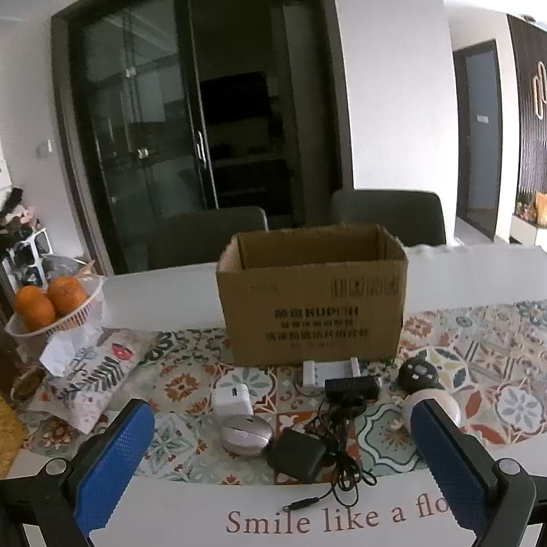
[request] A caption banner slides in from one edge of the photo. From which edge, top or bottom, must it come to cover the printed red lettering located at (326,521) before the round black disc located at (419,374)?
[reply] bottom
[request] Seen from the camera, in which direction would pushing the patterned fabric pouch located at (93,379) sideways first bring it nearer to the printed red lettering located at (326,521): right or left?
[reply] right
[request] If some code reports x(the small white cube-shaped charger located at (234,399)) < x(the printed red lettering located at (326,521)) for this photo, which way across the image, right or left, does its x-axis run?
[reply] right
